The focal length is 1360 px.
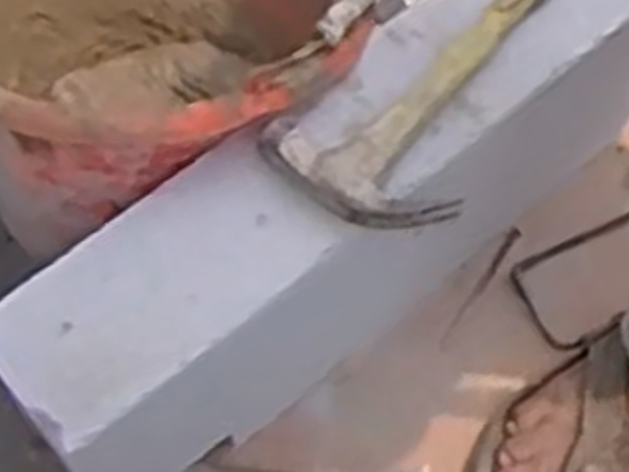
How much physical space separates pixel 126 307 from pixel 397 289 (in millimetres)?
224

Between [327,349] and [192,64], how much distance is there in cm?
23.4

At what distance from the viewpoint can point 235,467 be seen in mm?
910

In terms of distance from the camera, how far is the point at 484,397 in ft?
3.032

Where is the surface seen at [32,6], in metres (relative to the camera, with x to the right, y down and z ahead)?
(-0.193, -0.157, 0.931)

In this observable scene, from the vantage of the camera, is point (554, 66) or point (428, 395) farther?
point (428, 395)

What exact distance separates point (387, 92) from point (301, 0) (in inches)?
6.37

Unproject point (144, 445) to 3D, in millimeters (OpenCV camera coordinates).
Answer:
(-96, 118, 781)

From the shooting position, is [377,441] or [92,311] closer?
[92,311]

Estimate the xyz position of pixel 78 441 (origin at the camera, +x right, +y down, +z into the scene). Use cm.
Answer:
(-12.3, 10.7, 72.1)

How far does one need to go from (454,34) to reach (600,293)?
0.782 feet

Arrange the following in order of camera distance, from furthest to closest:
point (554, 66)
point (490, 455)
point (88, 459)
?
point (490, 455) > point (554, 66) > point (88, 459)

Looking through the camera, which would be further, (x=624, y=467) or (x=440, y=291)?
(x=440, y=291)

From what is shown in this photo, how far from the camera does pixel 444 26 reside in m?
0.821

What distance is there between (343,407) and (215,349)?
207 millimetres

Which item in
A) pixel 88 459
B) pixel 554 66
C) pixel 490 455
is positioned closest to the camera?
pixel 88 459

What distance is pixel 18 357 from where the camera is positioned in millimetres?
738

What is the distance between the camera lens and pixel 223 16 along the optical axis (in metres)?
0.968

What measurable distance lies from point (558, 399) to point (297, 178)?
25.6 cm

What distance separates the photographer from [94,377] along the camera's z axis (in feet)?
2.415

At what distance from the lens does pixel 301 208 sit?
767mm

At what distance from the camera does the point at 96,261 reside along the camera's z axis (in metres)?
0.764

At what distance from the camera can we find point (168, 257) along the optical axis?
0.763 meters
